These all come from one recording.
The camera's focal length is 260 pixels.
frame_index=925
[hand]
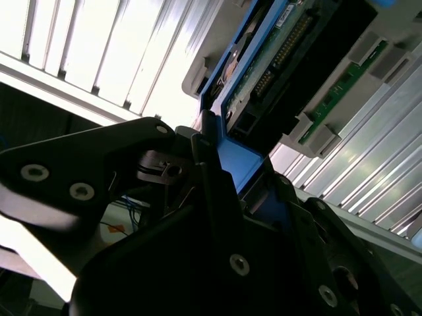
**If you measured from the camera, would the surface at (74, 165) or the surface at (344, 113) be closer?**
The surface at (74, 165).

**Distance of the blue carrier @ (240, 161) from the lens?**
0.131 metres.

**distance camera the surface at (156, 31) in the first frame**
0.279 metres.

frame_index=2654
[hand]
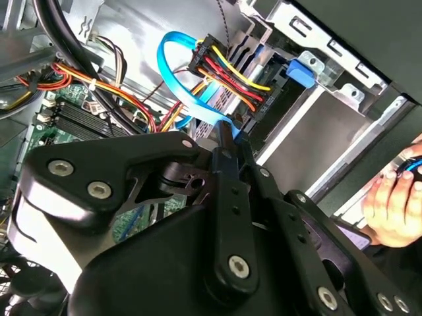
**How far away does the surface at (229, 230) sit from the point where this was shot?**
0.074 metres.

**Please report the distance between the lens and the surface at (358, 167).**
0.170 metres.

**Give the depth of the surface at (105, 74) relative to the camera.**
0.296 metres.

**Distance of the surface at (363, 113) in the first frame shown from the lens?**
0.331 metres.

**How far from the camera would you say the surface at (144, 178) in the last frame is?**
0.099 metres.

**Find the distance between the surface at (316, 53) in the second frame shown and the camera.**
0.148 metres.

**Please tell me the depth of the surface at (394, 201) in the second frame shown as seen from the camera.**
0.374 metres.

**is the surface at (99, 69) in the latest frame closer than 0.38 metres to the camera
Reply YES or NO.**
YES.

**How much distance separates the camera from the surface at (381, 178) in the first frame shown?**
0.388 metres.

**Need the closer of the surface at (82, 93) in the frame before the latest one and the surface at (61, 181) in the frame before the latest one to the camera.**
The surface at (61, 181) in the frame before the latest one.

